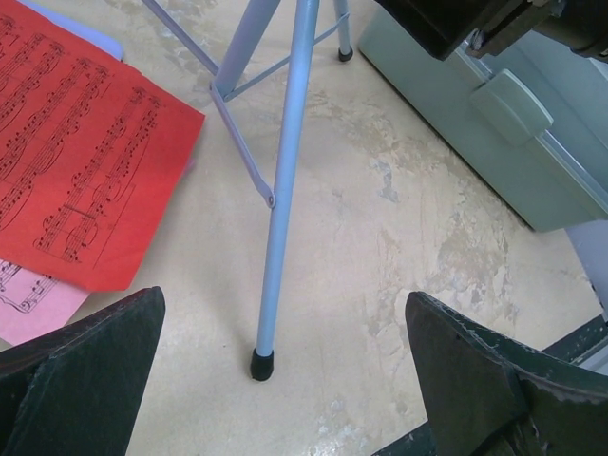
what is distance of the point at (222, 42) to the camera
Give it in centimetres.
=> approximately 46.6 cm
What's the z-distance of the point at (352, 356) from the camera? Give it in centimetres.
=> approximately 40.0 cm
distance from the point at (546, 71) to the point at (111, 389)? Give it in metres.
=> approximately 0.544 m
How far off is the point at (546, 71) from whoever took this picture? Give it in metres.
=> approximately 0.474 m
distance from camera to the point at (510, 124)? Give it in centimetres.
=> approximately 50.4 cm
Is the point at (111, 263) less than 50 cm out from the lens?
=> yes
